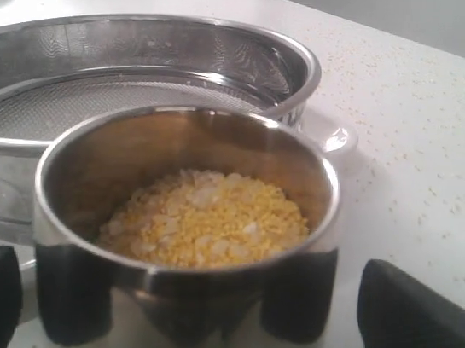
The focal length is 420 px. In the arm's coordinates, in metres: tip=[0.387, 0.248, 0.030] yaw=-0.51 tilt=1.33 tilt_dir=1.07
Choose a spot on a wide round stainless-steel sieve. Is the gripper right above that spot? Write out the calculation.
Wide round stainless-steel sieve: at (5, 89)
Spot straight below the gripper: (191, 283)
Error right in the picture ≈ -0.125 m
Error up in the picture ≈ 0.187 m
Picture right, in the arm's axes = (cos(yaw), sin(yaw)) = (cos(-0.51), sin(-0.51)) = (0.873, -0.488)
Picture up, in the arm's axes = (-sin(yaw), cos(yaw)) = (0.488, 0.873)
Move = error right * picture right + error up * picture up = -0.125 * (0.873, -0.488) + 0.187 * (0.488, 0.873) = (-0.018, 0.224) m
New position = tip + move = (0.387, 0.248) + (-0.018, 0.224) = (0.369, 0.472) m
Distance to move = sqrt((-0.018)^2 + 0.224^2) = 0.225 m
Lined up (within 0.02 m)? 0.225 >= 0.02, so no
